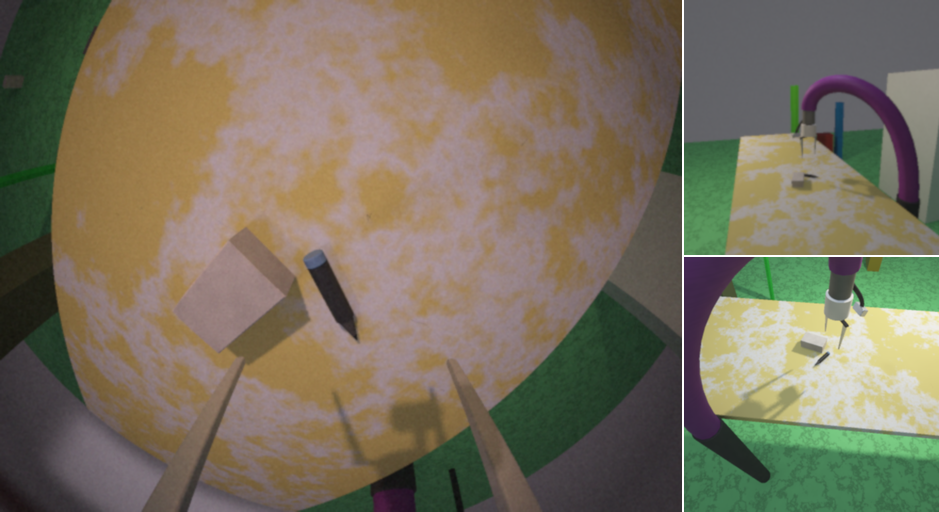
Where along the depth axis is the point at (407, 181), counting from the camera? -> 18.3 centimetres
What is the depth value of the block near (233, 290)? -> 18.2 centimetres
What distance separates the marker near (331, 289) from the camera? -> 19.9 centimetres
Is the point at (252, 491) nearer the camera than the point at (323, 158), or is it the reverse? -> the point at (323, 158)
